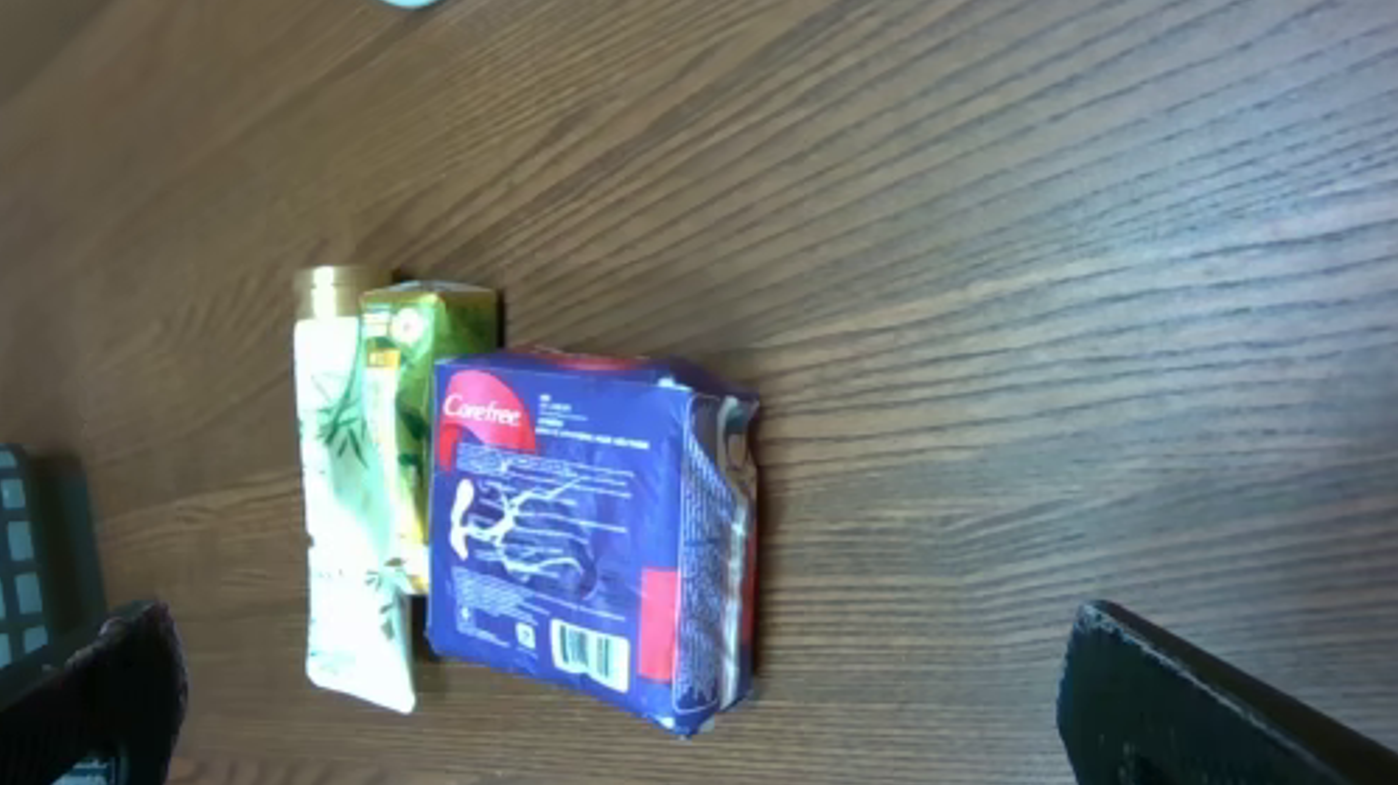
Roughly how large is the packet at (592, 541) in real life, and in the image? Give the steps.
Actual size ≈ 11.5 cm
Opposite edges: (585, 692), (601, 361)
Size in the image = sqrt((601 - 585)^2 + (692 - 361)^2) = 331 px
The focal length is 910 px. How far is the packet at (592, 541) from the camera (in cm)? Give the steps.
Distance from the camera = focal length * actual size / size in the image = 910 * 11.5 / 331 = 31.6 cm
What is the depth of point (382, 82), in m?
0.48
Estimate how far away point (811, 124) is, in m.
0.34
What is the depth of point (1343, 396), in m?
0.24
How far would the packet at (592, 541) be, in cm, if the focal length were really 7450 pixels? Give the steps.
Distance from the camera = focal length * actual size / size in the image = 7450 * 11.5 / 331 = 258.8 cm
